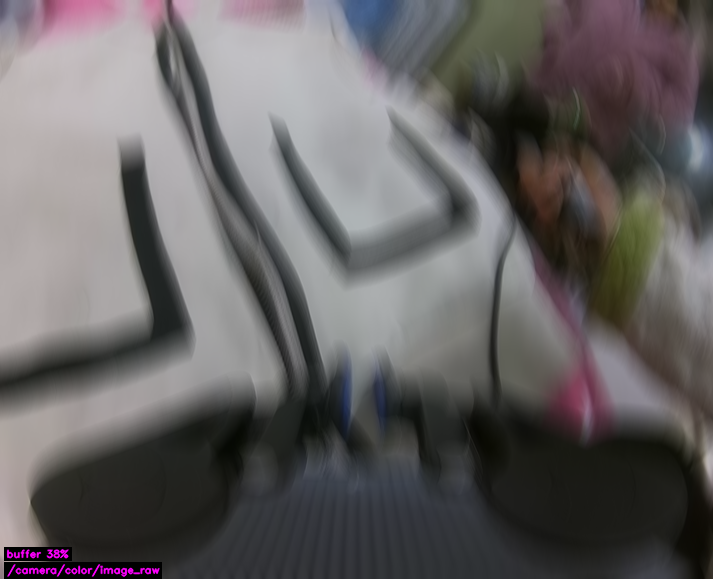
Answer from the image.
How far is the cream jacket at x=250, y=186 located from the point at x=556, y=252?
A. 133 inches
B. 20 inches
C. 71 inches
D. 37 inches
C.
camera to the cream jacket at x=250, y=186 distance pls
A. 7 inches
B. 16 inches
A.
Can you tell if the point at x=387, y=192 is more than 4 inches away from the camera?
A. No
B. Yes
B.
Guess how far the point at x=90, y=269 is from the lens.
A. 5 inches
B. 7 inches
A.
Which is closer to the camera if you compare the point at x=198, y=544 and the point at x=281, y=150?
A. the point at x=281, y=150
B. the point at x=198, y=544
B.
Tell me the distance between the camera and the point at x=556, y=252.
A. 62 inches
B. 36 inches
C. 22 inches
A.
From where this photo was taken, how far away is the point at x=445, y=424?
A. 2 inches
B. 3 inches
B.
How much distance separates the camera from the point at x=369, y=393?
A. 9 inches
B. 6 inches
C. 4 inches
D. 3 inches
B.
